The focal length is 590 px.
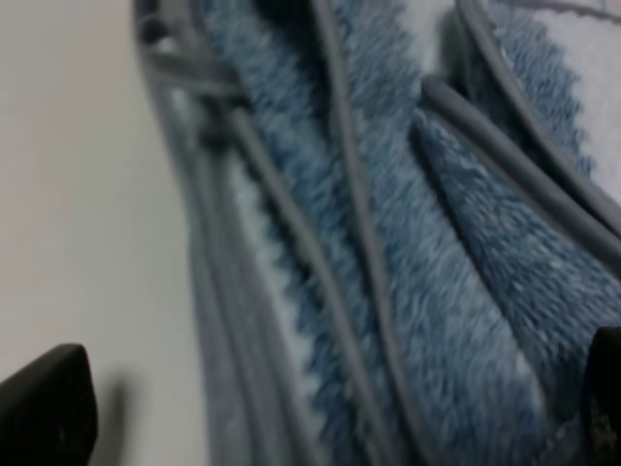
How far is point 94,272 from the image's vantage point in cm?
14.5

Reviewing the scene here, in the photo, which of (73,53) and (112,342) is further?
(73,53)

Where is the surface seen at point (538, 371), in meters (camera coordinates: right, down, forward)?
(0.044, 0.027, 0.117)

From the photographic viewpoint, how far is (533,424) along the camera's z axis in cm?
11.5

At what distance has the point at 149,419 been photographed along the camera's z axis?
0.401 feet

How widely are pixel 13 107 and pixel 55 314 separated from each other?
5.4 centimetres

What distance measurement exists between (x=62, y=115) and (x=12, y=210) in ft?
0.095

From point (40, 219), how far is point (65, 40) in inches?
2.05

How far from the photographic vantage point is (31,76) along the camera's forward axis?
154 millimetres

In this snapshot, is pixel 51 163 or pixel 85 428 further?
pixel 51 163

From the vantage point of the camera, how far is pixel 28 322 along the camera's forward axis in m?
0.137

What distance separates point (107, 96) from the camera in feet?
0.526

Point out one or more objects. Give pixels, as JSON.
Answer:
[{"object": "towel", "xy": [408, 243]}]

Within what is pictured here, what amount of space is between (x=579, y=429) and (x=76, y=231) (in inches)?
4.66

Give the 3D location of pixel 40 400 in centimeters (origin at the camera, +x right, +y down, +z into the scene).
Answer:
(-4.2, 2.5, 9.0)

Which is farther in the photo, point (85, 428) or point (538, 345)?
point (538, 345)

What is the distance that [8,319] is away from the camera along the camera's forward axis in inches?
5.33

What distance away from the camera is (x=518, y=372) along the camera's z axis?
0.120m
